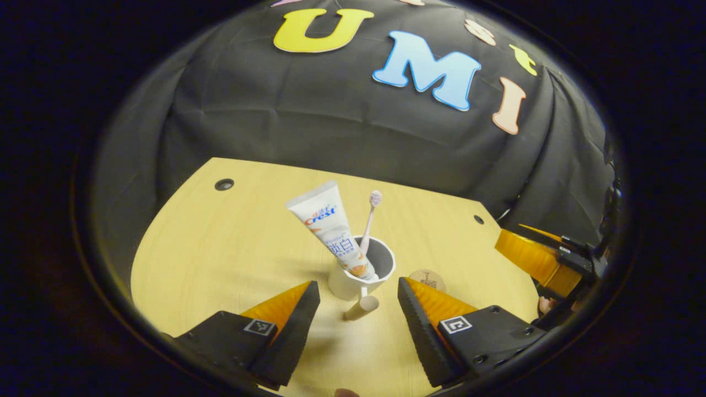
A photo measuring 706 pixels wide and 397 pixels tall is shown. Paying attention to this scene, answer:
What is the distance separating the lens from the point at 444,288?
31.4 cm

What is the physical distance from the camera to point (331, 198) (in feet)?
0.520

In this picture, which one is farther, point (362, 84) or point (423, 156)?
point (423, 156)

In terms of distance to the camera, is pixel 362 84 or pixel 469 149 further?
pixel 469 149

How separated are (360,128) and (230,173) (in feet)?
1.529

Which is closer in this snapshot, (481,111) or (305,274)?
(305,274)

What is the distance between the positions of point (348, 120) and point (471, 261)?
2.060 feet

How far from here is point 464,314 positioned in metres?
0.069

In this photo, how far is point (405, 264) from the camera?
354 mm

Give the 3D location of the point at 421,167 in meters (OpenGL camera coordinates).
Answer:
(0.274, 0.167, -0.671)

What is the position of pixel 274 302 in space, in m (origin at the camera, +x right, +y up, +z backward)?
(-0.056, -0.079, -0.097)

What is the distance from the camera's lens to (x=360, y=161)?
63.8 centimetres

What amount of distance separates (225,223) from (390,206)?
44.9 cm

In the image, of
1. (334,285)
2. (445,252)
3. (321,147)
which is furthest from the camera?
(321,147)

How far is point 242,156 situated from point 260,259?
509 millimetres

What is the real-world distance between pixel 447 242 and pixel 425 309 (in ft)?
1.379

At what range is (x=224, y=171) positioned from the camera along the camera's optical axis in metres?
0.461

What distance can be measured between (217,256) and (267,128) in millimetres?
498

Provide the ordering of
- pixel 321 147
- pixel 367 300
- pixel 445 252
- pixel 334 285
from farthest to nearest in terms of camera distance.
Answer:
pixel 321 147 > pixel 445 252 > pixel 334 285 > pixel 367 300

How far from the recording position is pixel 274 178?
495mm

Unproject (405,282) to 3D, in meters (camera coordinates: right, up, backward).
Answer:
(0.043, -0.076, -0.132)

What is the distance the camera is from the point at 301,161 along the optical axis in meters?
0.618

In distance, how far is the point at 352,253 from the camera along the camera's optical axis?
189 mm
